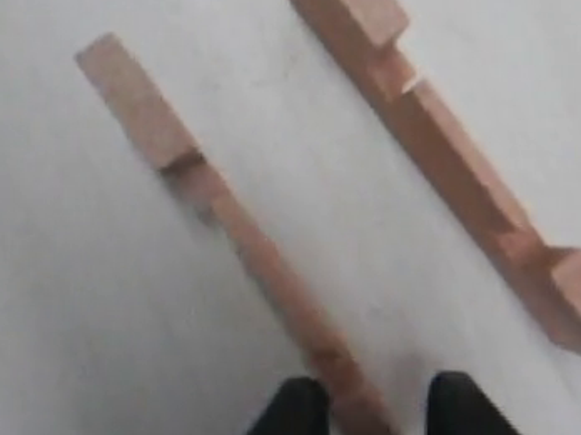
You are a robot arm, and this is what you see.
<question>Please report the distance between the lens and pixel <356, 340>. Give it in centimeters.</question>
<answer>about 14 centimeters</answer>
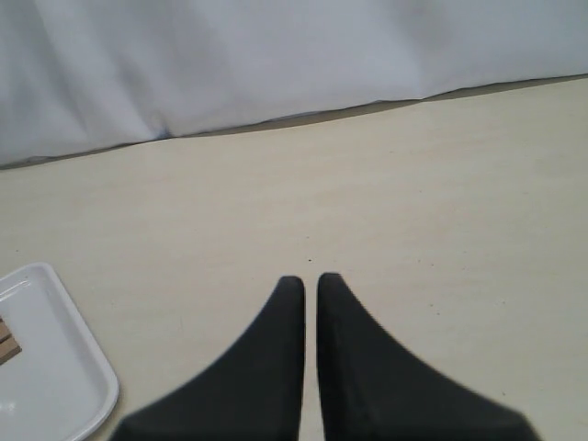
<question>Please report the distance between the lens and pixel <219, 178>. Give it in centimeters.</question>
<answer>about 61 centimeters</answer>
